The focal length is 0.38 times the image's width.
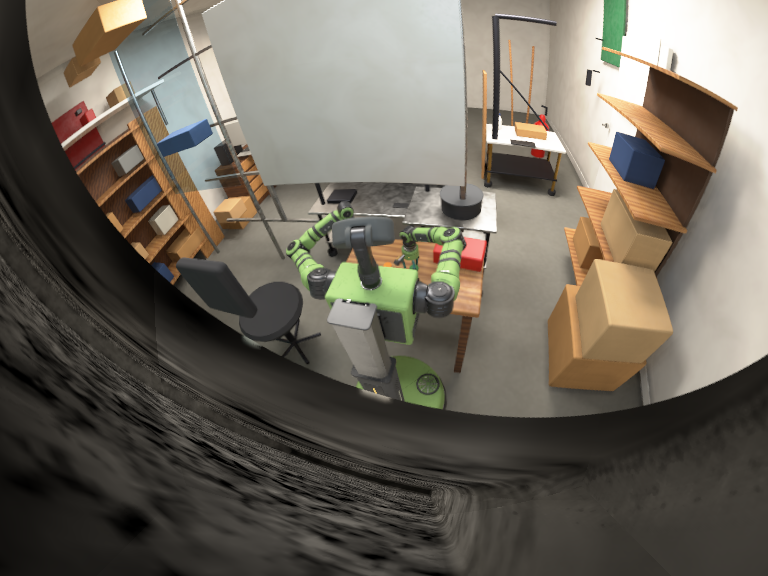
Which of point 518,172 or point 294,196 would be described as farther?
point 294,196

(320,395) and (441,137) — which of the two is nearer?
(320,395)

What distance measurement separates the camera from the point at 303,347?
2.184 metres

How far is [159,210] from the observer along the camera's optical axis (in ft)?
8.132

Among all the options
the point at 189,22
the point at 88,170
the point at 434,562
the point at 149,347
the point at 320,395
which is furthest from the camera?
the point at 189,22

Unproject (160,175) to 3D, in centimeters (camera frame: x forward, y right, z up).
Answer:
(225.8, -232.2, 116.9)

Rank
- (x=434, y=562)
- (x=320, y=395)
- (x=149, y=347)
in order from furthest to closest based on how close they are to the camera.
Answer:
(x=434, y=562), (x=149, y=347), (x=320, y=395)

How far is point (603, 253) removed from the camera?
56.68 inches

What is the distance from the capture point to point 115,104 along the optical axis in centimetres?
157.3

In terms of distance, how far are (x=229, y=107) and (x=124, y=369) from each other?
4338mm

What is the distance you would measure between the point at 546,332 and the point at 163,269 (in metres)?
3.685

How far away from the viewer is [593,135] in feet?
8.517

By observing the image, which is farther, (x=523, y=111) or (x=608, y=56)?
(x=523, y=111)

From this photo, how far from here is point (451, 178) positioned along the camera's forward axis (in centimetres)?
160.0

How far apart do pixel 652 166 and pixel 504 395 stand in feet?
5.700

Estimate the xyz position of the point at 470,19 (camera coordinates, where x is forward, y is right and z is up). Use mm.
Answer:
(3819, 1689, 5243)

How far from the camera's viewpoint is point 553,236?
8.445 feet

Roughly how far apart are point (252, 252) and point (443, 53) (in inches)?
108.63

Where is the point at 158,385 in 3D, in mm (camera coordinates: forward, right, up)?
(769, -788, -341)

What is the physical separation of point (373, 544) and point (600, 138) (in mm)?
3875

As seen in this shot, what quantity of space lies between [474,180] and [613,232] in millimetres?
2220

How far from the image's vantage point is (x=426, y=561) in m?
0.109

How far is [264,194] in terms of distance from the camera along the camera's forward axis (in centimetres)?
376.7
